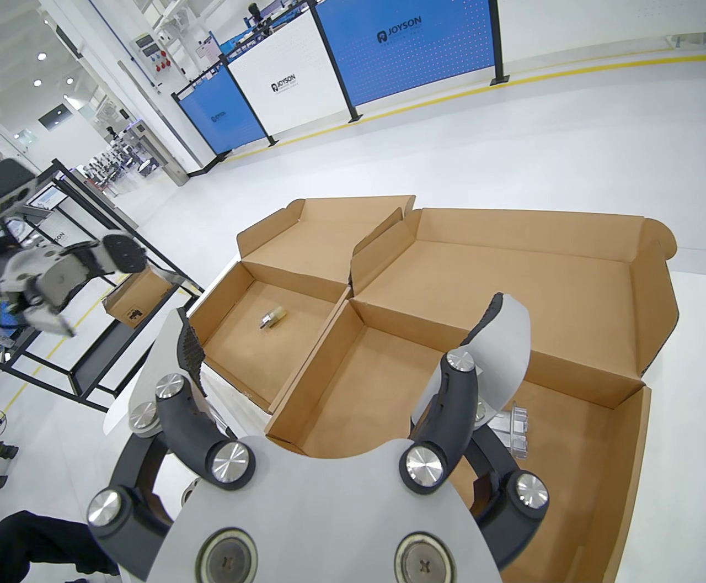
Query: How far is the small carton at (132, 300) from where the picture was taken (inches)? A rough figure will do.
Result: It's about 50 inches away.
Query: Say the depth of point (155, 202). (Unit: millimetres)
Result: It's about 4055 millimetres away.
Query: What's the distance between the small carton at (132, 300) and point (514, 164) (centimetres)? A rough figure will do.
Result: Around 217 centimetres.
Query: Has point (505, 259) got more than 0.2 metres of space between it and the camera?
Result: Yes
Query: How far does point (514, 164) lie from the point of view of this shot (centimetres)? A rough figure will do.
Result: Maybe 149 centimetres.
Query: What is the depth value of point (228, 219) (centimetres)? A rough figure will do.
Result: The depth is 261 centimetres.
